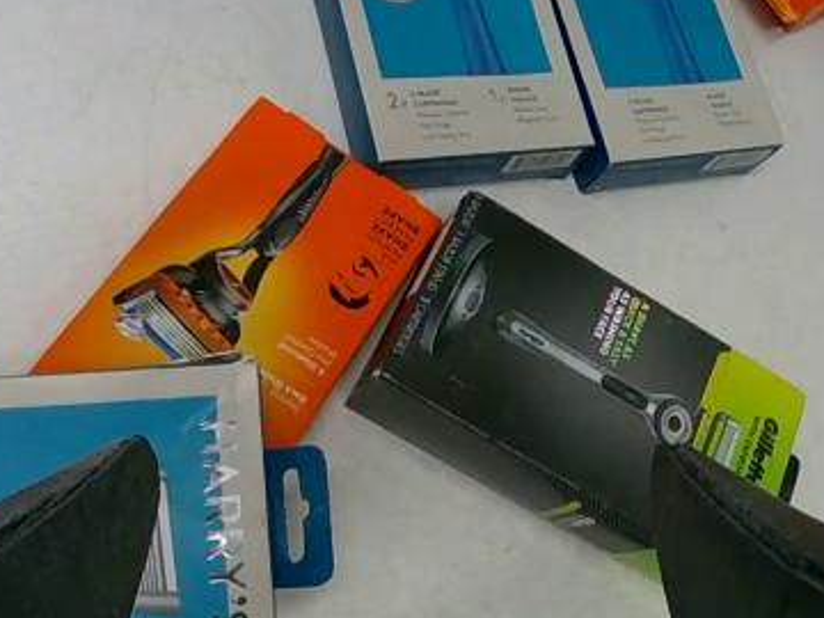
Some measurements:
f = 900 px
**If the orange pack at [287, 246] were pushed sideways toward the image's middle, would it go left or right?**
right

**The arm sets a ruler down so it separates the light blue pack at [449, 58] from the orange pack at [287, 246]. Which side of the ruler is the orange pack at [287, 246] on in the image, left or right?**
left

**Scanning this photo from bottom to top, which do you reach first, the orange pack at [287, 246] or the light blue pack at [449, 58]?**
the orange pack

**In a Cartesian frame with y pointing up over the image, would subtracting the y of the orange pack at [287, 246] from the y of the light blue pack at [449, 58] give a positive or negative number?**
positive

